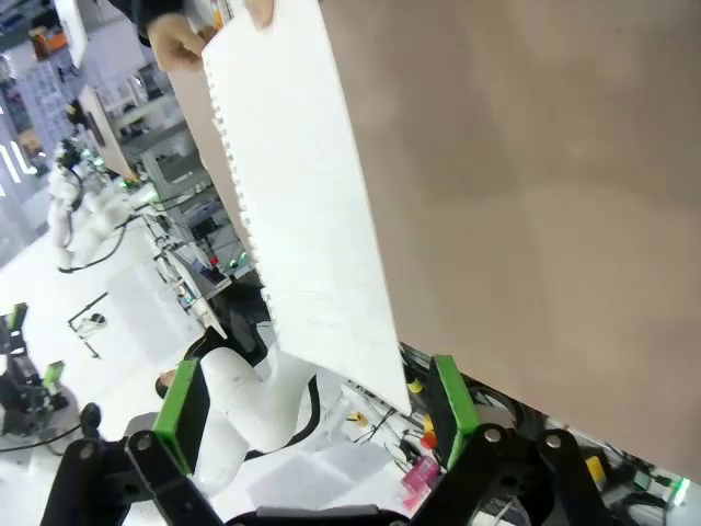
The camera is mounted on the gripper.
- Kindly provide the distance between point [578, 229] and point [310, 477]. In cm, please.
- 101 cm
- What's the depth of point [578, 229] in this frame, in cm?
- 25 cm
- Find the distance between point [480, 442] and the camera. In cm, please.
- 9 cm
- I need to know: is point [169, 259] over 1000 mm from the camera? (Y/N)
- Y
